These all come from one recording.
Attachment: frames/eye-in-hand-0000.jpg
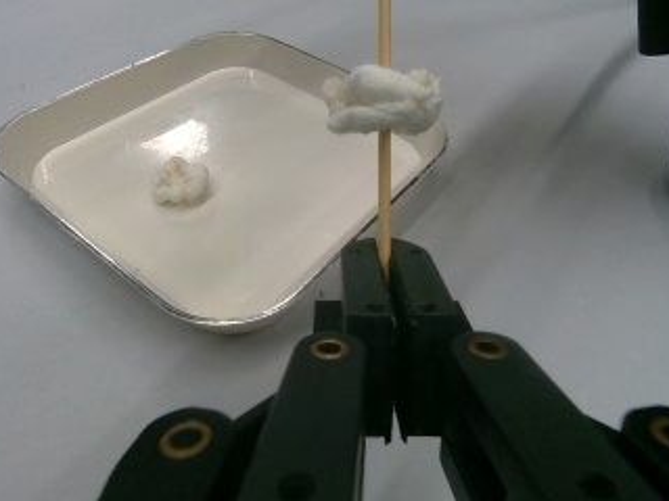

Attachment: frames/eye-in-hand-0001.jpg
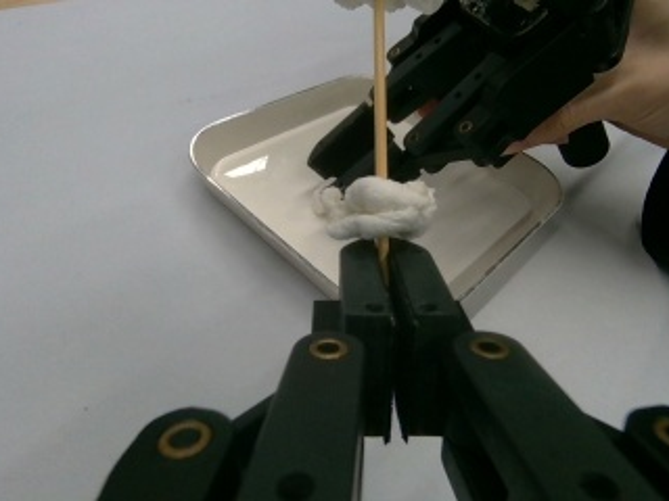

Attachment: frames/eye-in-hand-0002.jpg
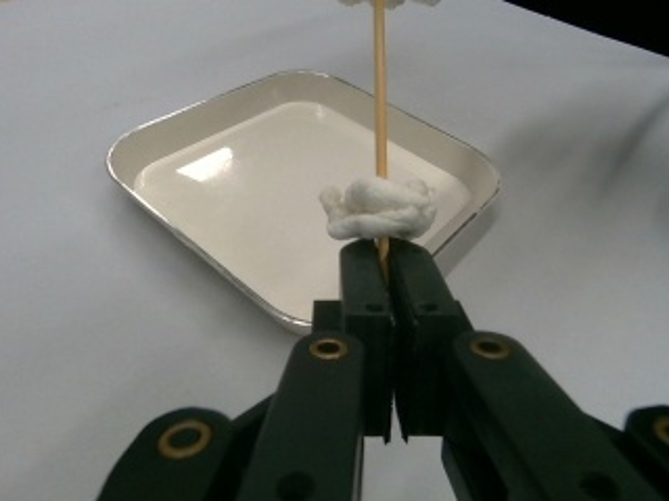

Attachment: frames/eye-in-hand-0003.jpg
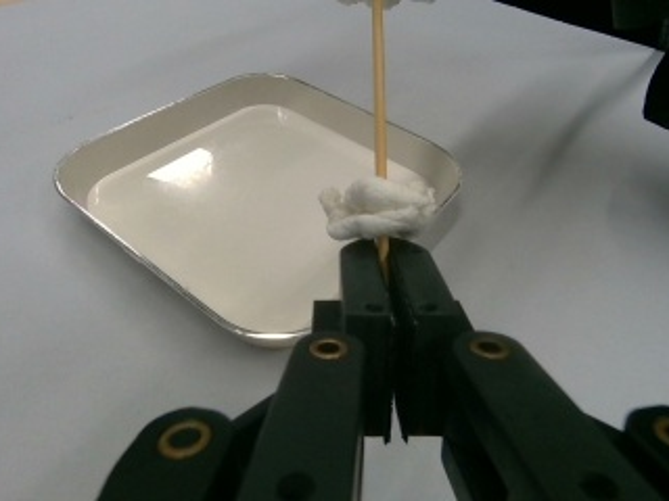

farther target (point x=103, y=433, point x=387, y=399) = Point x=103, y=433
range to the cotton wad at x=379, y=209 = 3.7 inches
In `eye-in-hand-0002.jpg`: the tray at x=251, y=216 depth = 8.3 inches
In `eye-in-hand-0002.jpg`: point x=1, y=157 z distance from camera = 8.8 inches
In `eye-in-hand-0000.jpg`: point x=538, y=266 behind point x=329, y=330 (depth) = 3.9 inches
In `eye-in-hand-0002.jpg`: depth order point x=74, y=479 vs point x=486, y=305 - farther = Point x=486, y=305
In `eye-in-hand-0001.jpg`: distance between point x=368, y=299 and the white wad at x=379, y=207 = 0.9 inches
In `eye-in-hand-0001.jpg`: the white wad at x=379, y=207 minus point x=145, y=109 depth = -6.8 inches
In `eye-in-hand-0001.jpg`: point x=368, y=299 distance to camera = 3.2 inches
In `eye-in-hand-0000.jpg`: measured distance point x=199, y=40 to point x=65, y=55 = 3.3 inches
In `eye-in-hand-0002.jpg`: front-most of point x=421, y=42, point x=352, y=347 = Point x=352, y=347
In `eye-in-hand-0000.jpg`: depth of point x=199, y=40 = 9.5 inches
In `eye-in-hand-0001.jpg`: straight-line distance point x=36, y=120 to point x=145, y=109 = 2.2 inches
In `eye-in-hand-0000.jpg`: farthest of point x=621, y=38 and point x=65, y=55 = Point x=621, y=38
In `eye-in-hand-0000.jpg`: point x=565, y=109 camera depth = 10.2 inches
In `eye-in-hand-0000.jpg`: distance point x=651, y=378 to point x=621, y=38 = 11.1 inches
